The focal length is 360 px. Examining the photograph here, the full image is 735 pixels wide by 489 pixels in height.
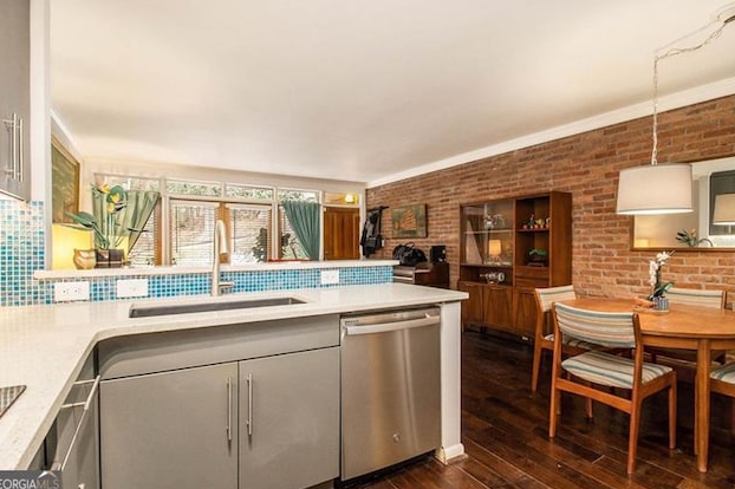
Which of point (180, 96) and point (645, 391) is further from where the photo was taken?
point (180, 96)

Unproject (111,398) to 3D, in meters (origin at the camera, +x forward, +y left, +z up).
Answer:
(1.28, 0.92, -0.55)

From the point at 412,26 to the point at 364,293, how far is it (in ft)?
5.34

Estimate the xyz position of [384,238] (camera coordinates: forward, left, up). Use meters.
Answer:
(7.06, -0.34, 0.13)

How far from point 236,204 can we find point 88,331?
215 inches

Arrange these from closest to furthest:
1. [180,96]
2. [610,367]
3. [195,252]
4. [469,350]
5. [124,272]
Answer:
[124,272] → [610,367] → [180,96] → [469,350] → [195,252]

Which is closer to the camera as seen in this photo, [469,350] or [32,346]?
[32,346]

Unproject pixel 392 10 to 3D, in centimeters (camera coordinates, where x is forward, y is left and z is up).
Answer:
(200, -14, 131)

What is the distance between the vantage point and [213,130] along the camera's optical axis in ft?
13.5

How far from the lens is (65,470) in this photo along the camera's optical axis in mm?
979

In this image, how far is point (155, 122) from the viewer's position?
3.83 meters

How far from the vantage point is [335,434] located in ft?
5.66

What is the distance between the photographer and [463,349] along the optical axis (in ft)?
13.7

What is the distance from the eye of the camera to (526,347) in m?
4.16

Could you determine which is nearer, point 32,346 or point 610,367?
point 32,346

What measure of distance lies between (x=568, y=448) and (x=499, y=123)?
306 cm

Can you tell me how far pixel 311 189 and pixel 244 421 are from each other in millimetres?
5936

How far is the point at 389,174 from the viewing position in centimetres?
673

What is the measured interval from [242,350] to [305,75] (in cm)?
216

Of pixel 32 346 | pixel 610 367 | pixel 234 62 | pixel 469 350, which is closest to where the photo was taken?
pixel 32 346

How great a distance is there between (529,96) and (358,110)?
1554 millimetres

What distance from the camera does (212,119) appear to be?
376cm

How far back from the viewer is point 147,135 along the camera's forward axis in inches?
169
